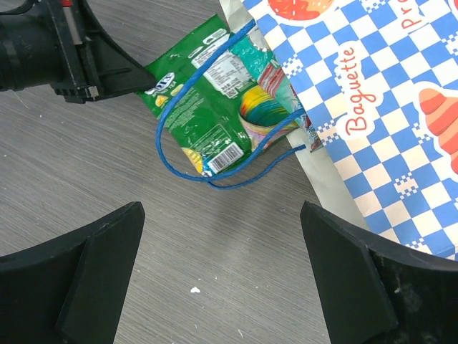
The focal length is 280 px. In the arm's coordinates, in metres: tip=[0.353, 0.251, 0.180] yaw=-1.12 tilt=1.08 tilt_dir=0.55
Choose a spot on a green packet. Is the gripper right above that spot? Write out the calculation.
Green packet: at (205, 123)
Going straight down, the gripper lands at: (250, 221)
Offset right in the picture ≈ -0.043 m
Offset up in the picture ≈ 0.102 m
Picture right, in the arm's axes = (cos(yaw), sin(yaw)) = (cos(-1.12), sin(-1.12)) = (0.436, -0.900)
Picture up, in the arm's axes = (-sin(yaw), cos(yaw)) = (0.900, 0.436)
Move = offset right * picture right + offset up * picture up = -0.043 * (0.436, -0.900) + 0.102 * (0.900, 0.436) = (0.073, 0.083) m
New position = tip + move = (0.353, 0.251) + (0.073, 0.083) = (0.426, 0.334) m
Distance to move = sqrt(0.073^2 + 0.083^2) = 0.111 m
Lined up (within 0.02 m)? 0.111 >= 0.02, so no
